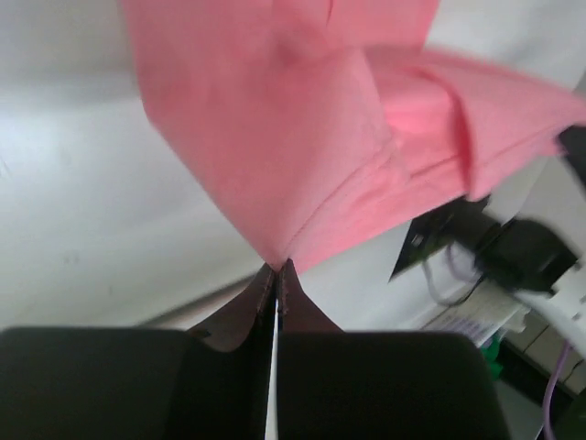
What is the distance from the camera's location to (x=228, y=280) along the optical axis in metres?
0.318

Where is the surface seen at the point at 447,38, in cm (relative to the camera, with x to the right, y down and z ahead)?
(13.5, -16.2, 31.3)

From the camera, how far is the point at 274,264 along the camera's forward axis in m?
0.139

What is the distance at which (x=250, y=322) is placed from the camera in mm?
83

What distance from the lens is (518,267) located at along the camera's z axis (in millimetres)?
417

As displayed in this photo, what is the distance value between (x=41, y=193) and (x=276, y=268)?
0.465 feet

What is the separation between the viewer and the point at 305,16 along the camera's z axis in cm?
21.7

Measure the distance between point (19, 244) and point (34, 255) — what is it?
11 mm

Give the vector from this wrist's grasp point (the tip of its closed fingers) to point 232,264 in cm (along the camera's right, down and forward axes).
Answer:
(-4.6, 1.8, 15.8)

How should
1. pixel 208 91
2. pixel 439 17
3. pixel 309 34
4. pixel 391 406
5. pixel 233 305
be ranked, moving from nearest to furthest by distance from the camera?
pixel 391 406 → pixel 233 305 → pixel 208 91 → pixel 309 34 → pixel 439 17

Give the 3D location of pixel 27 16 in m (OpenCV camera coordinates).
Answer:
(-0.110, -0.086, 0.148)

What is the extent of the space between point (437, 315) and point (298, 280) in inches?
30.59

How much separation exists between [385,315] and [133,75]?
0.532m

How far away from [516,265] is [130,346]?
18.77 inches

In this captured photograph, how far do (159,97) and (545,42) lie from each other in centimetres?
46.1

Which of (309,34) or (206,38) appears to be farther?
(309,34)

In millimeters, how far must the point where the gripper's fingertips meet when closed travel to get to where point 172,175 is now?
115

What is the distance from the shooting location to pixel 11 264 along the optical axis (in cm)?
19.9

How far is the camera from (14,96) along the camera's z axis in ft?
0.523

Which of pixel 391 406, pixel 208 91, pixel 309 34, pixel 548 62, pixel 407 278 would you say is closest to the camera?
pixel 391 406

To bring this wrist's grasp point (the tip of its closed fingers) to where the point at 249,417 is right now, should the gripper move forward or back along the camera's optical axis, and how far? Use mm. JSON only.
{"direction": "back", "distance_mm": 83}

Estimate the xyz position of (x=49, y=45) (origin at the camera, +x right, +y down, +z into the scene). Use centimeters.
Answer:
(-10.7, -7.8, 15.7)

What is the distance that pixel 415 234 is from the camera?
0.481 m

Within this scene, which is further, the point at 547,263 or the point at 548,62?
the point at 548,62

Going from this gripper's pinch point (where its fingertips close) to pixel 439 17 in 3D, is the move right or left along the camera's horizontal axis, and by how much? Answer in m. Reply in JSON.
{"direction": "right", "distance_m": 0.127}

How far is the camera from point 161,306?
285 millimetres

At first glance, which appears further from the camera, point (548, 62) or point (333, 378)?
point (548, 62)
